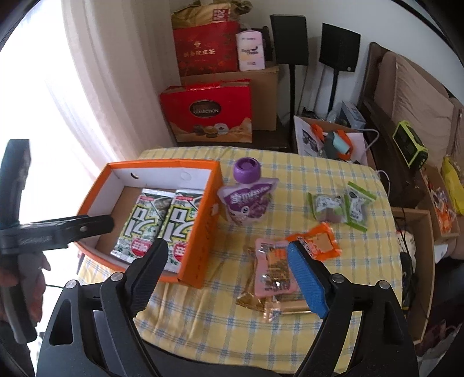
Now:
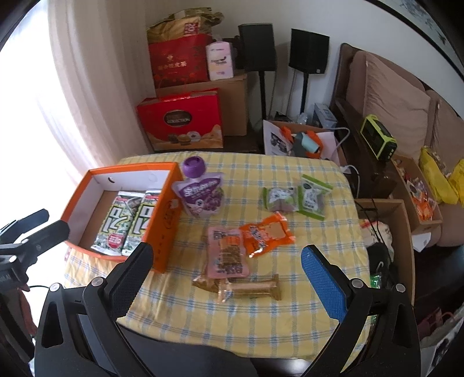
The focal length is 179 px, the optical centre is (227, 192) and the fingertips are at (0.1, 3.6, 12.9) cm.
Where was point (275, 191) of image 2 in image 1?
[324, 199]
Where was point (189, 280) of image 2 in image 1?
[230, 296]
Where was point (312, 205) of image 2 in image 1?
[357, 216]
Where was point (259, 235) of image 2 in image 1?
[308, 248]
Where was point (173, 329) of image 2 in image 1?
[210, 349]
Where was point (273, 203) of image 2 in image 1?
[320, 212]
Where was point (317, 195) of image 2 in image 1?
[362, 205]
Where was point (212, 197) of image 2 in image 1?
[259, 204]
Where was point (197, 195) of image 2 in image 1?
[245, 201]
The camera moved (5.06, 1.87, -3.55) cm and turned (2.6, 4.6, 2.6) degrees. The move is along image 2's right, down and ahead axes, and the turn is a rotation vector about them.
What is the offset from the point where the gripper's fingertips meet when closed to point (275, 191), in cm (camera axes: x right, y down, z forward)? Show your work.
In image 1: (324, 199)
Lens distortion: too large to triangulate
Depth by eye ≈ 30.6 cm
Right of the camera ≈ 8.5 cm
Down from the camera ≈ -0.1 cm
From the fingertips = (right, down, depth) − fingertips = (8.5, -0.1, 30.6) − (0.1, 3.6, 12.9) = (8.4, -3.7, 17.7) cm
Would the fingertips close on that exact spot? no
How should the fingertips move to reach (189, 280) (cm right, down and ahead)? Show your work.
In image 1: (230, 296)
Lens distortion: too large to triangulate
Depth by eye ≈ 24.1 cm
Right of the camera ≈ -5.7 cm
Down from the camera ≈ 13.2 cm
From the fingertips = (right, down, depth) − fingertips = (-5.7, 13.2, 24.1) − (0.1, 3.6, 12.9) = (-5.8, 9.6, 11.2) cm
Would the fingertips close on that exact spot? no
